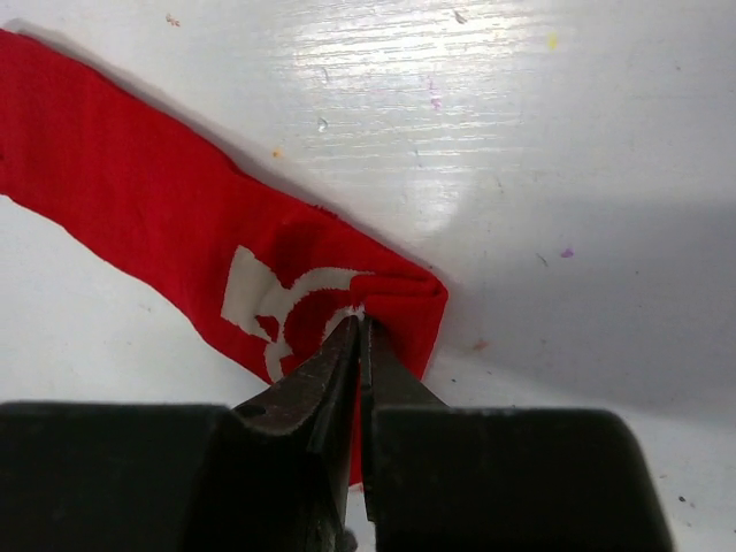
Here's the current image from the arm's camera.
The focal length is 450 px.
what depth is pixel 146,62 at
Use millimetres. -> 163 mm
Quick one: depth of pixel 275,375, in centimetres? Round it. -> 18 cm
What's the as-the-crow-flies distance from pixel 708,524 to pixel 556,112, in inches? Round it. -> 5 in
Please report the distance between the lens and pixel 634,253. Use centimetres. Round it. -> 12 cm
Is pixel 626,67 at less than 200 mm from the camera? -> Yes
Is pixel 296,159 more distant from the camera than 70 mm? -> Yes
